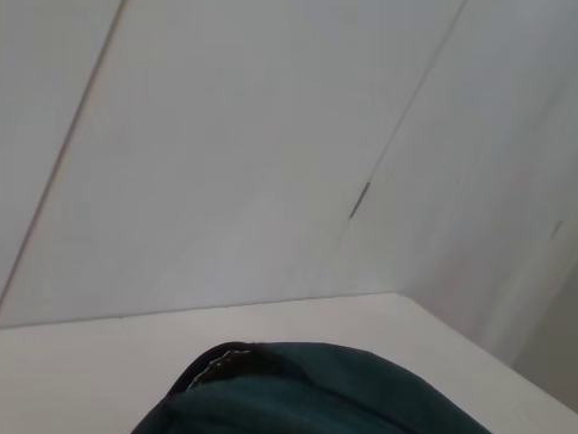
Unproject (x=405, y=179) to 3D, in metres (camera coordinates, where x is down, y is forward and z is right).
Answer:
(-0.041, 0.800, 0.128)

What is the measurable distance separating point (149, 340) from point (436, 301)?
2.001ft

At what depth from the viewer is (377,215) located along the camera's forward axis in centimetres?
79.6

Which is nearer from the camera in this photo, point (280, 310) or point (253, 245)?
point (253, 245)

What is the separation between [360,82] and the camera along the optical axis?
63.6 centimetres

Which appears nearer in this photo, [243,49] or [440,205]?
[243,49]

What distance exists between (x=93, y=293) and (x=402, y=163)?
37.5 cm

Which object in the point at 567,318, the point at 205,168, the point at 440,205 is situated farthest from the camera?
the point at 567,318

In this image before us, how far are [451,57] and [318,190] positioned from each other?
0.195 meters

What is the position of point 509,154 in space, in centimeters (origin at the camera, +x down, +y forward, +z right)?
(-8.4, 98.2, 29.5)

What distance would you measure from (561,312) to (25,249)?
1423 mm

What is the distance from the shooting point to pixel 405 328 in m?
0.895

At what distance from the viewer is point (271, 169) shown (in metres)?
0.608

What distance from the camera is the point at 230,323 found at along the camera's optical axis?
2.205 feet

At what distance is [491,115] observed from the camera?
0.871 m

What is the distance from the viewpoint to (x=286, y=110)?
579 millimetres

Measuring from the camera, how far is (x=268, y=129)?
1.887ft

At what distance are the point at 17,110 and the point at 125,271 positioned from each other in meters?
0.177

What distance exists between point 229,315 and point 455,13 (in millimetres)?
356

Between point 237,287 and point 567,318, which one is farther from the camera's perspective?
point 567,318

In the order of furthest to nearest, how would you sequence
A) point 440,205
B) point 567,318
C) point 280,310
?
point 567,318
point 440,205
point 280,310

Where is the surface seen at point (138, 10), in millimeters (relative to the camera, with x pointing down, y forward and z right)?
(-122, 424, -88)

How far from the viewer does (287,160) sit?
2.027ft
